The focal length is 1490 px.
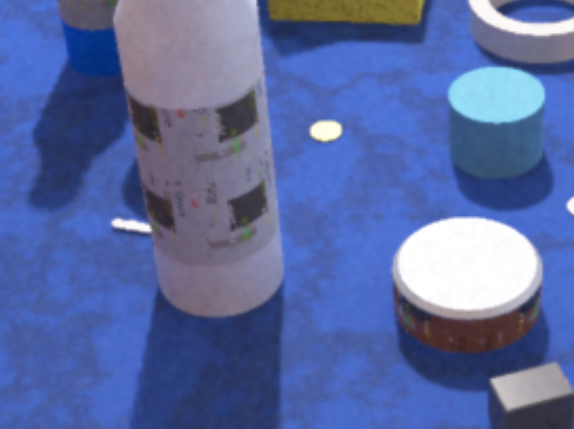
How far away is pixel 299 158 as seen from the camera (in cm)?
98.6

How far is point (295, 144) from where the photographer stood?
0.998 m

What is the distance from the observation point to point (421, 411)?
2.642ft

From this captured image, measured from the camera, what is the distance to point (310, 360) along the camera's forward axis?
0.841 m
